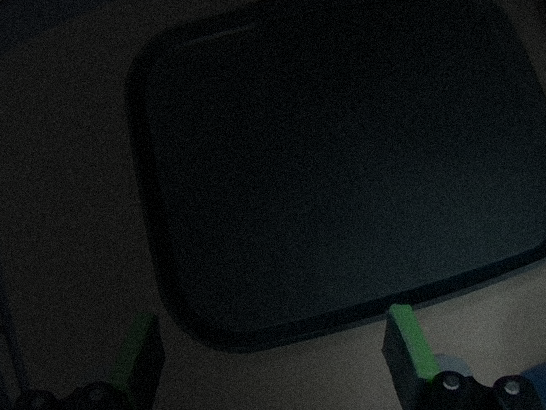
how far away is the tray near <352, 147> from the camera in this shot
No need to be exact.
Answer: 0.30 meters
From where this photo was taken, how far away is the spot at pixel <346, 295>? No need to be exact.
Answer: 0.28 meters
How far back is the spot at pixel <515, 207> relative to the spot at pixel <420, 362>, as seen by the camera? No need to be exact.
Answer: 0.18 meters
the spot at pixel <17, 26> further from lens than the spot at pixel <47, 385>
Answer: yes
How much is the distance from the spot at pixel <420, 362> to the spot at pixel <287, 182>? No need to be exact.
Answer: 0.21 meters
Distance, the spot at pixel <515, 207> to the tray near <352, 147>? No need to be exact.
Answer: 0.14 meters
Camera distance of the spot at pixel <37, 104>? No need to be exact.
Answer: 0.32 meters
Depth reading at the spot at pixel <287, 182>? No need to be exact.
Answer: 0.30 meters
